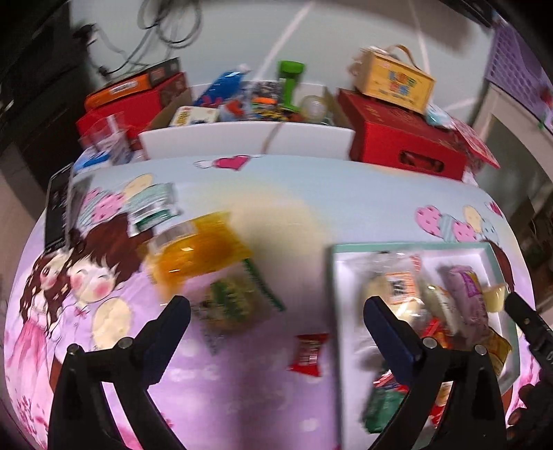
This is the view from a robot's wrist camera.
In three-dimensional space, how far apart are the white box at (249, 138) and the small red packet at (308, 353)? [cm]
About 32.9 cm, straight-line.
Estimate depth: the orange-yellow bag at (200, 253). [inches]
Close to 7.4 in.
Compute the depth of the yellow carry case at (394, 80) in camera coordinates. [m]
It's about 0.365 m away.
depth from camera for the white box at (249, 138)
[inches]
Looks like 13.2 in.
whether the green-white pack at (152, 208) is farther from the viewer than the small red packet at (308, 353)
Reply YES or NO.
YES
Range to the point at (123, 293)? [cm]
Around 18.5 cm.
